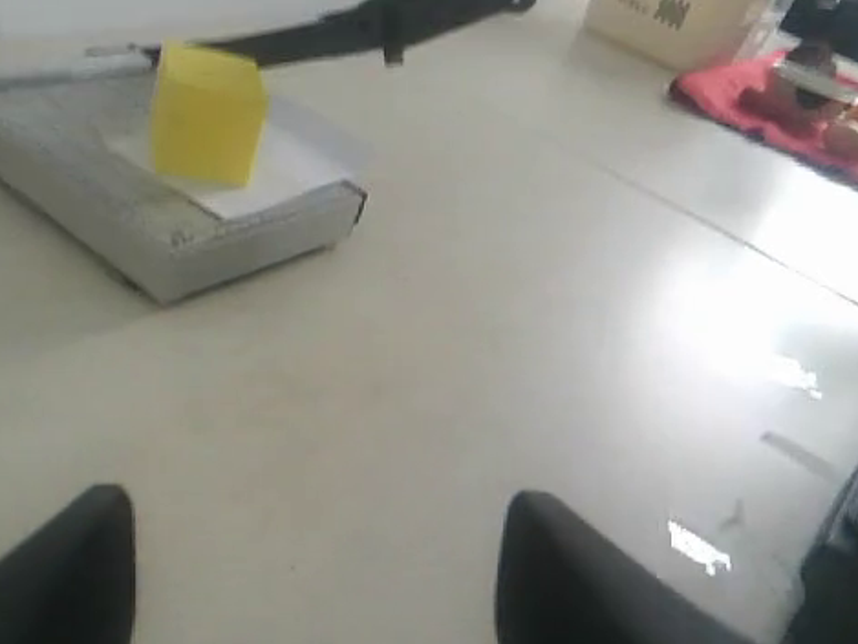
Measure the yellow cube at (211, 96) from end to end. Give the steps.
True size ≈ 8.2 cm
Edge pixels: (198, 177), (219, 51)
Apparent size = √((219 − 198)² + (177 − 51)²) = 128 px
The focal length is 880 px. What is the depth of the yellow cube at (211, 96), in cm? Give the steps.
Distance = focal length × true size / apparent size = 880 × 8.2 / 128 = 56.4 cm
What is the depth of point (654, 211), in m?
0.825
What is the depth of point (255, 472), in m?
0.414
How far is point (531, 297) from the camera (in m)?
0.627
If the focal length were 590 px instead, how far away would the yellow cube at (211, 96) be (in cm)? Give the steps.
Distance = focal length × true size / apparent size = 590 × 8.2 / 128 = 37.8 cm
